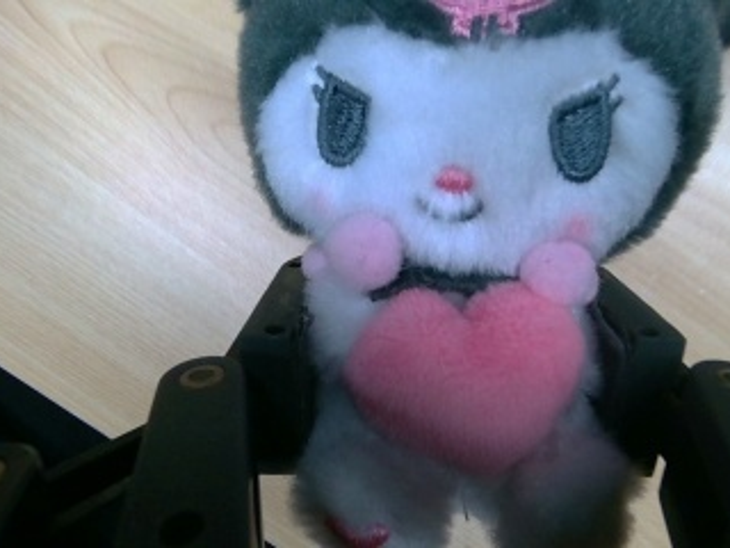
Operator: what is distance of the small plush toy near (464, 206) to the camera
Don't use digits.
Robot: seven centimetres
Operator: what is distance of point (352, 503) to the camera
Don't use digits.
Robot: seven centimetres
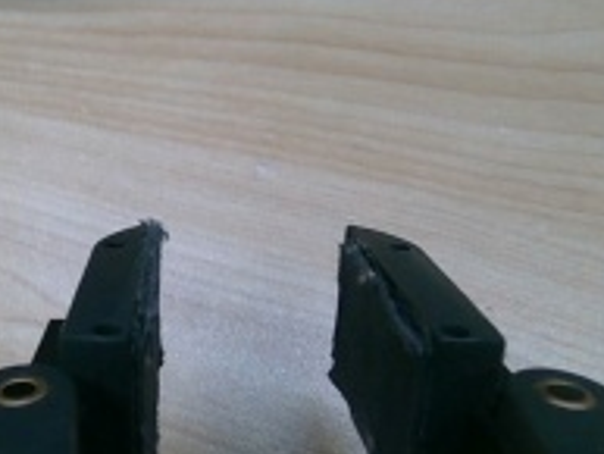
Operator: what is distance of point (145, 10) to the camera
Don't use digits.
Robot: eighteen centimetres
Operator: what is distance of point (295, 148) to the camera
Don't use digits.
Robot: sixteen centimetres
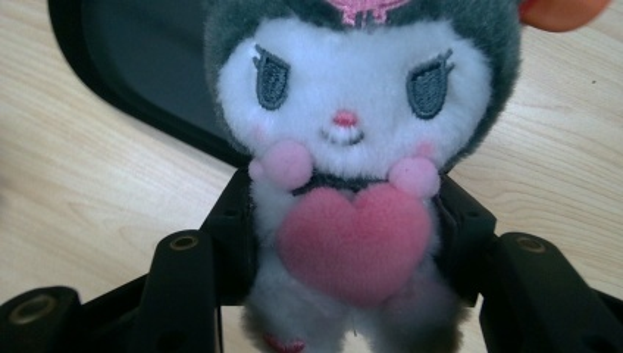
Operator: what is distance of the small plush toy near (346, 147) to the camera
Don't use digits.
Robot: seven centimetres
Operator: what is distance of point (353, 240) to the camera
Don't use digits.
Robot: seven centimetres
